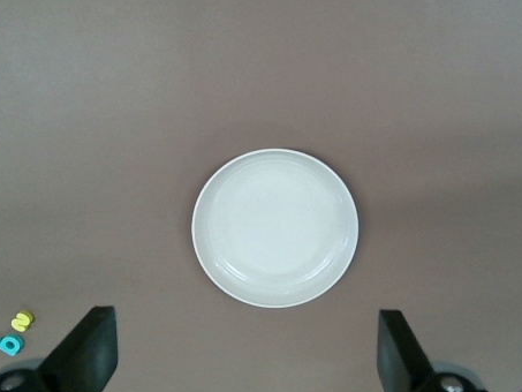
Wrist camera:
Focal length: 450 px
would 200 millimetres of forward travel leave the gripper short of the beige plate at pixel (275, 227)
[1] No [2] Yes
2
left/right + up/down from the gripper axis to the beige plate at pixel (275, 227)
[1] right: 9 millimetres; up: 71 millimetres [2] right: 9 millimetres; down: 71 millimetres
2
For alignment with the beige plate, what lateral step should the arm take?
right: 9 millimetres
